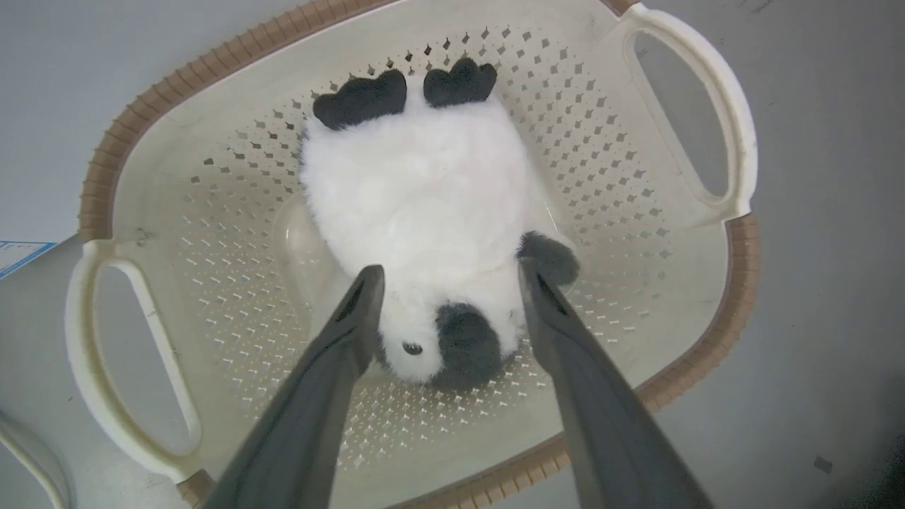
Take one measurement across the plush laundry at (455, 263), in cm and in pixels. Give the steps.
Real span ≈ 19.1 cm
Edges: (374, 77), (501, 367)
Span in the image = √((501 - 374)² + (367 - 77)²) = 317 px
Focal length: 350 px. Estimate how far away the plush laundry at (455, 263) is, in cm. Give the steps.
Depth = focal length × real span / span in the image = 350 × 19.1 / 317 = 21.1 cm
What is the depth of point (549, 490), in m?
0.296
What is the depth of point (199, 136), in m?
0.189
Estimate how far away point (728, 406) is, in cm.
30.7
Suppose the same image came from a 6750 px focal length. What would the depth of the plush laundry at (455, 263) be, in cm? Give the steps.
Depth = focal length × real span / span in the image = 6750 × 19.1 / 317 = 406.7 cm
